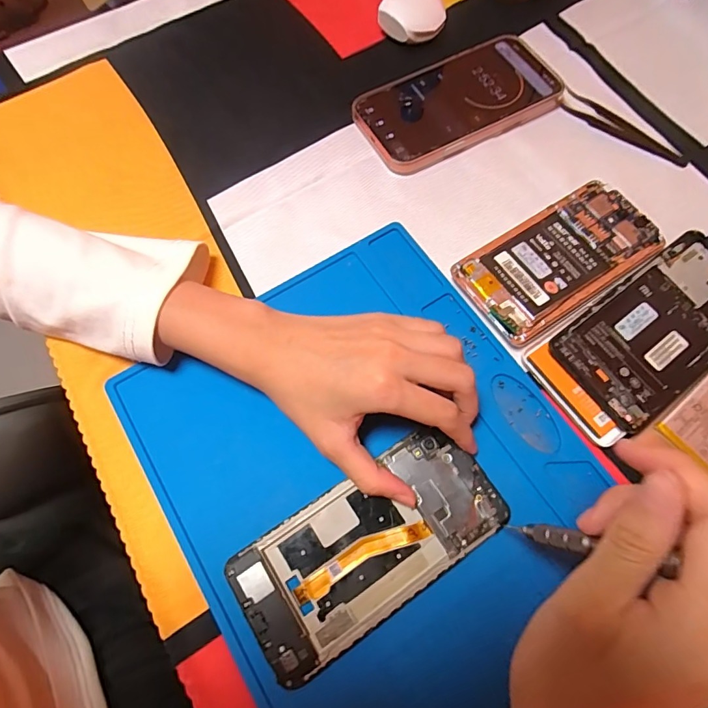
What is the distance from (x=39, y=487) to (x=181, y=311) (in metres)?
0.332

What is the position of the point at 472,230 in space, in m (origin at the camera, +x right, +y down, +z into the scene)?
(0.088, -0.092, 0.334)

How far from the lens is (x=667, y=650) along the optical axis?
0.138 meters

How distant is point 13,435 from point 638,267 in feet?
1.801

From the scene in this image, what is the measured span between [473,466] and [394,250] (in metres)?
0.159

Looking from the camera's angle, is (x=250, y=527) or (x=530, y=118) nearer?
(x=250, y=527)

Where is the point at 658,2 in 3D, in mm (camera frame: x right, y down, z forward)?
(289, -334, 427)

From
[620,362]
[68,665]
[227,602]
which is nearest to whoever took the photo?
[227,602]

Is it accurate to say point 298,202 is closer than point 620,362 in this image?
No

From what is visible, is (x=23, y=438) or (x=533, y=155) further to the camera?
(x=23, y=438)

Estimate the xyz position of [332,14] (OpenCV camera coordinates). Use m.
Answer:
(-0.020, -0.324, 0.432)

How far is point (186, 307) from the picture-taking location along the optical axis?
0.266 metres

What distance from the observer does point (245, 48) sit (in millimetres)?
411

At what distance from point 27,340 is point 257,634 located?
1311 millimetres

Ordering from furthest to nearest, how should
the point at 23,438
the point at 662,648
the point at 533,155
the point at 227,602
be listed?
the point at 23,438 → the point at 533,155 → the point at 227,602 → the point at 662,648

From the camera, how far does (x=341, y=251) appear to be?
0.326m

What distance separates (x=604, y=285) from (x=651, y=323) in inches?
1.48

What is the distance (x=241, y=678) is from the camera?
0.238 metres

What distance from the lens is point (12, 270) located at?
26.9 cm

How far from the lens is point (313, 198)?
0.346 metres

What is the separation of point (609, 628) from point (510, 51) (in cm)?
42.2

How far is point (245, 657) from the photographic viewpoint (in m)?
0.237

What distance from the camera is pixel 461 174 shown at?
35.4 centimetres
